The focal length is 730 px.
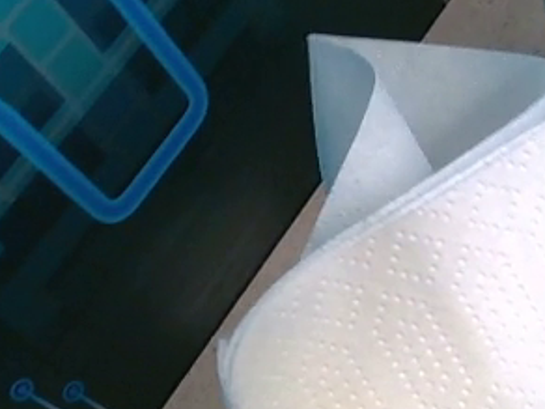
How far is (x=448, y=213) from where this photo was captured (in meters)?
0.084

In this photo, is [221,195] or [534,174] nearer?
[534,174]

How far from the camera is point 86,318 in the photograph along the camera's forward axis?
0.531m

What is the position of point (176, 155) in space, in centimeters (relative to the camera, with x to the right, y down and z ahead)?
(-7.3, -3.6, 55.5)

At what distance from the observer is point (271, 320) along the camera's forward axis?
0.086 meters

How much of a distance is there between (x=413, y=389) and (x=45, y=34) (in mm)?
430

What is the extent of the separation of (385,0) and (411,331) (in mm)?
626

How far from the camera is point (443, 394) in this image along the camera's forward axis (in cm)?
8.8

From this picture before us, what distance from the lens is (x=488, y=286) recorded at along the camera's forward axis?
8.6 centimetres

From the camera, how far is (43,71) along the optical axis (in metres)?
0.469

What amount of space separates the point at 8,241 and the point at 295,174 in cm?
26.4

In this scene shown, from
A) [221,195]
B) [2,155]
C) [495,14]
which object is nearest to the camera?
[2,155]

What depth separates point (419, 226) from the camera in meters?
0.084

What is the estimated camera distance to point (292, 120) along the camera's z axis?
0.628 m

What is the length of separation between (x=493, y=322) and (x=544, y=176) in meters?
0.018

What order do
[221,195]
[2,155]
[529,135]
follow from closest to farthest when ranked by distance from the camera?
[529,135]
[2,155]
[221,195]

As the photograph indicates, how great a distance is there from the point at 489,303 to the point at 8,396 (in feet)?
1.585

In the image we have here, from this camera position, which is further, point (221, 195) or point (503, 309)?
point (221, 195)

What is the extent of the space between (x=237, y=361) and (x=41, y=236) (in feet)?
1.425

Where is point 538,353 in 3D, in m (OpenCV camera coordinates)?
(0.033, 0.018, 0.089)

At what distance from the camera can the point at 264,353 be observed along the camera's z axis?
0.086 meters

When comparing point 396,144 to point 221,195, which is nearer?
point 396,144

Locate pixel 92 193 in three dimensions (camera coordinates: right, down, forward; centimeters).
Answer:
(-12.8, -0.8, 51.2)
